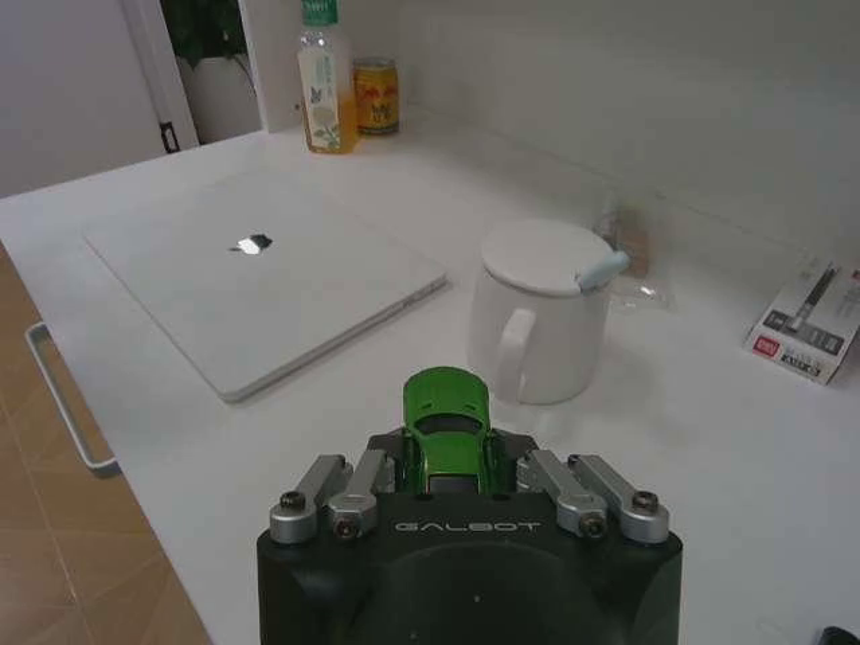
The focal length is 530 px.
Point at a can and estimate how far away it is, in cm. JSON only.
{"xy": [376, 93], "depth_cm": 67.2}
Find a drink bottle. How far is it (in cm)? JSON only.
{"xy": [319, 79], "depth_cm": 61.0}
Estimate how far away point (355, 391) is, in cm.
36.4
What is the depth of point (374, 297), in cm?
42.6
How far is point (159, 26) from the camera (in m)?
1.792
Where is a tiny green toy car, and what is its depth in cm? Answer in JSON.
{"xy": [448, 419], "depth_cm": 20.0}
